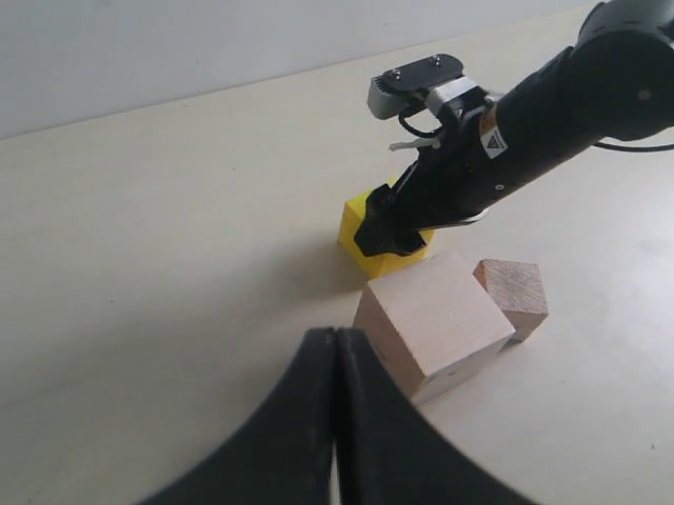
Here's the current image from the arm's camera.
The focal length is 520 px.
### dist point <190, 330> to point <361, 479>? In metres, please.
0.388 m

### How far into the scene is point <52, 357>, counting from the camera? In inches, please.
15.9 in

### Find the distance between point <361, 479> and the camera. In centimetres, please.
6.4 cm

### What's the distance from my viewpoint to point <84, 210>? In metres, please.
0.490 m

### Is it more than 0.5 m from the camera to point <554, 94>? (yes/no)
no

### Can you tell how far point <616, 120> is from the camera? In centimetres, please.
24.9 cm

